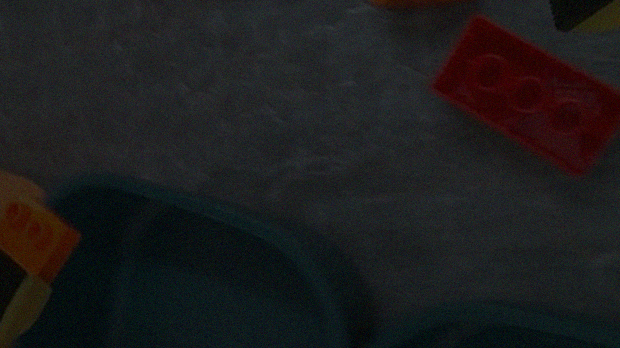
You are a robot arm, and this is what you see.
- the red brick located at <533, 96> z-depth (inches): 9
